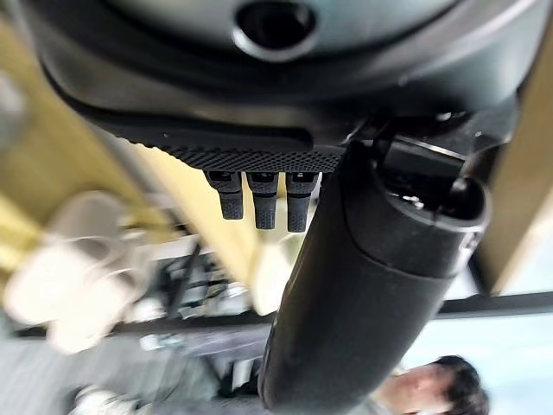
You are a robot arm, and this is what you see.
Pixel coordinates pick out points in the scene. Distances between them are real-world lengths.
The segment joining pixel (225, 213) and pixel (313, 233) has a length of 94 mm.
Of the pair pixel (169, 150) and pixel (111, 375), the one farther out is pixel (111, 375).
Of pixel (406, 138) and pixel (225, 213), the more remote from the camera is pixel (225, 213).
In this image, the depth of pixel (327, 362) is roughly 82 mm.
